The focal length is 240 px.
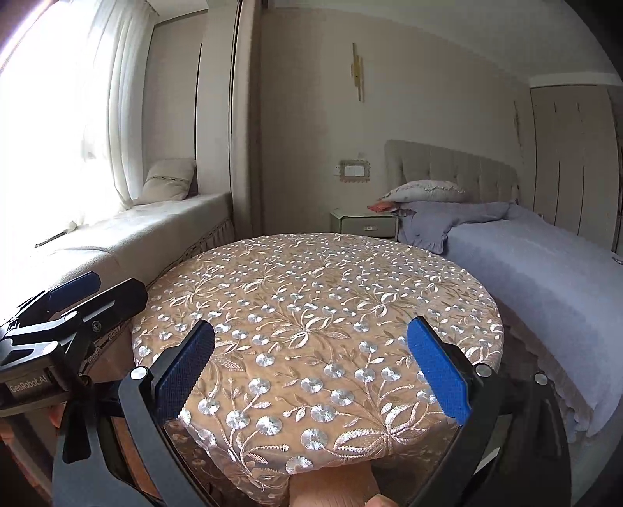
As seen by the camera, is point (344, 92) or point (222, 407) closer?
point (222, 407)

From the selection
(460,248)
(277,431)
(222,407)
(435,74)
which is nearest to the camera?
(277,431)

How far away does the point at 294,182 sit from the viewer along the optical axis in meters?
1.906

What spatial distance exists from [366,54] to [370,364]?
2381 millimetres

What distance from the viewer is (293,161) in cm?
184.7

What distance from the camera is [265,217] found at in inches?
77.33

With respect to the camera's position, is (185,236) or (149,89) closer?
(185,236)

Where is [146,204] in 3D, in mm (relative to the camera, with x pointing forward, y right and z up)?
(1231, -1035, 329)

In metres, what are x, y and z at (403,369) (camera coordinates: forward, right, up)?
(0.254, 0.114, -0.138)

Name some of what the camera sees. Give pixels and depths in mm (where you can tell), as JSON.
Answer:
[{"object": "small nightstand", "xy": [364, 224], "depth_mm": 1730}, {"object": "lilac cover", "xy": [545, 265]}]

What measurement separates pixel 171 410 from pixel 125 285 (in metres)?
0.067

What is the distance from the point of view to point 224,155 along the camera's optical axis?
137.8 cm

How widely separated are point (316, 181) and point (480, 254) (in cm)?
139.4

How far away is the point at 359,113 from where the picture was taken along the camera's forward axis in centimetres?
176.1

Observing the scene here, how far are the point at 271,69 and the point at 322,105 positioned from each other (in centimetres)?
54.8

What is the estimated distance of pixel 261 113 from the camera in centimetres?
166.4

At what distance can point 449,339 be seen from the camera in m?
0.293

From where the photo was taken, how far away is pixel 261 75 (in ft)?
5.083
